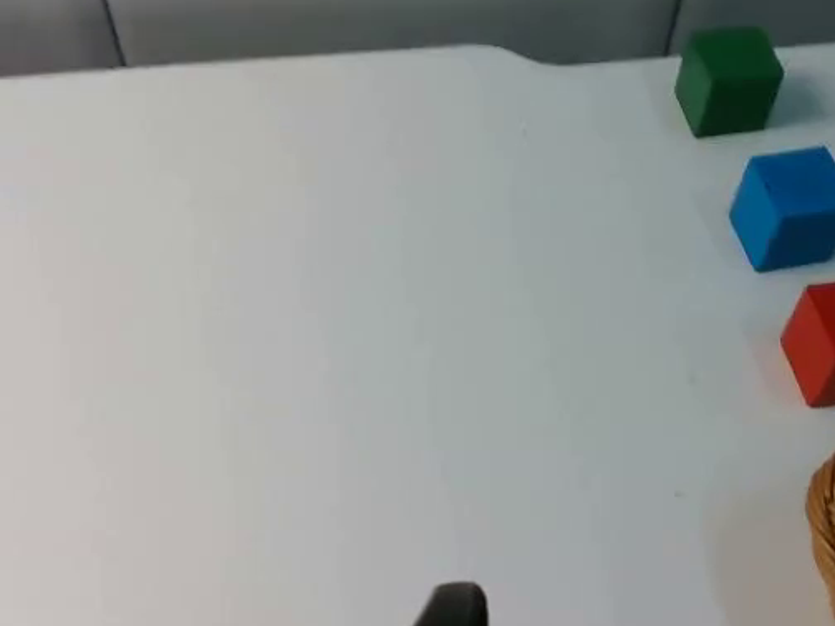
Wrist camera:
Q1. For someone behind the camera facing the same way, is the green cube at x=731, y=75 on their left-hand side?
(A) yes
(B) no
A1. B

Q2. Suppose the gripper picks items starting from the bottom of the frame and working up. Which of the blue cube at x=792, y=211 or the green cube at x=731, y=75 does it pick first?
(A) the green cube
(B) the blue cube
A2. B

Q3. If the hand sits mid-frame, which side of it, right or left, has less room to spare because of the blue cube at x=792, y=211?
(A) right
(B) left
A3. A

